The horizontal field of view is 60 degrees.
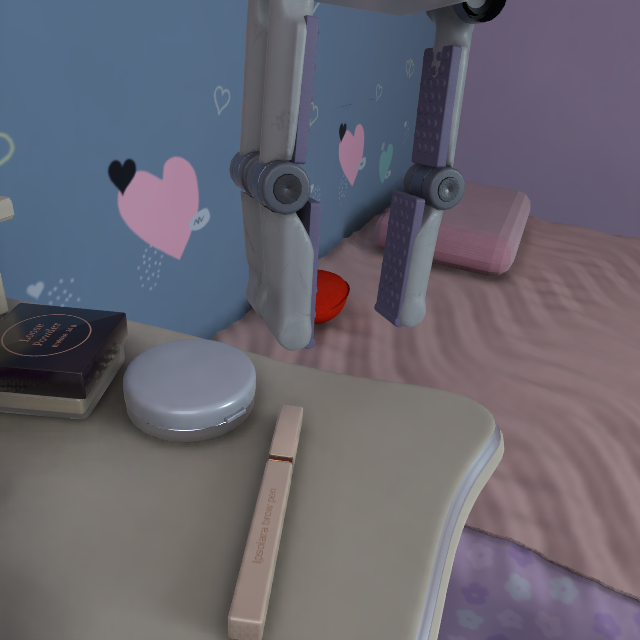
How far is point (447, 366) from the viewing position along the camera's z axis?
995 millimetres

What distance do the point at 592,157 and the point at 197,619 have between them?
256.5cm

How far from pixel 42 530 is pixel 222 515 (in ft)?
0.260

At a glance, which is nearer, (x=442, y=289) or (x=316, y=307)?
(x=316, y=307)

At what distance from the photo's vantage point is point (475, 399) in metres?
0.911

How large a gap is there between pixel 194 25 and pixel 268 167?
0.697 meters

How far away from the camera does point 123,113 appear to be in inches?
26.29

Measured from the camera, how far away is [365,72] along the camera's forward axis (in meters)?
1.319

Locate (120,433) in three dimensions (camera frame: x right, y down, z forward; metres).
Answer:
(-0.110, 0.063, 0.304)

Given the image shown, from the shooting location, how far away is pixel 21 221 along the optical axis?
584 mm

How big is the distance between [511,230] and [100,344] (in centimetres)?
124.6

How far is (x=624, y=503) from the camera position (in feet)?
2.386

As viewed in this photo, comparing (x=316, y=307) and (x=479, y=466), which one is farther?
(x=316, y=307)

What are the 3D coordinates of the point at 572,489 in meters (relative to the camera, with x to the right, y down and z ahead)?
(0.345, 0.232, 0.751)

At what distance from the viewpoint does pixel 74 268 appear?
0.666m

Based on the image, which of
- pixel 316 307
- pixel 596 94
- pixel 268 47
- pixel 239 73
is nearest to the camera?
pixel 268 47

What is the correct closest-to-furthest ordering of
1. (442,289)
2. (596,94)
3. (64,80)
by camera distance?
1. (64,80)
2. (442,289)
3. (596,94)

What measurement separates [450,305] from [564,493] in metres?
0.532

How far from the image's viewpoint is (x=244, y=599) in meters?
0.211

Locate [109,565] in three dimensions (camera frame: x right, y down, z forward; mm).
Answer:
(-89, 104, 233)

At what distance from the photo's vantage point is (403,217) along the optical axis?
197 mm

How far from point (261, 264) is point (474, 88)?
8.325 feet

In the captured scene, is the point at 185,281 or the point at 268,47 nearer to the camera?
the point at 268,47
